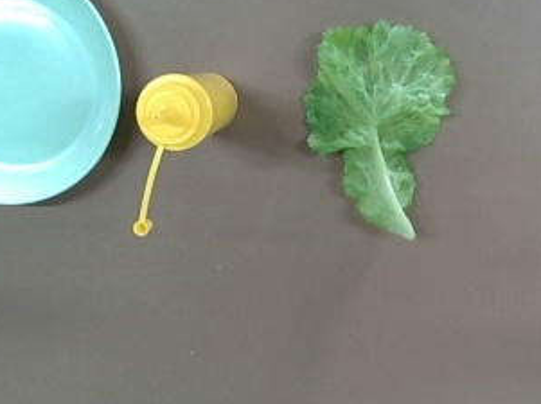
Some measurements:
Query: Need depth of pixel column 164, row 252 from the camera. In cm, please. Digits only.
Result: 60.8
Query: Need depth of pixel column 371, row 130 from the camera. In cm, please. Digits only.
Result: 54.6
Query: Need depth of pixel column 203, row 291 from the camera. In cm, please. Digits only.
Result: 61.1
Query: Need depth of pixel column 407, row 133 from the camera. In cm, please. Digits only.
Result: 55.4
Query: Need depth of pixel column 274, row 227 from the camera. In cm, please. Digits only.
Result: 59.3
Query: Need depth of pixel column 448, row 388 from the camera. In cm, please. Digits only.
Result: 60.4
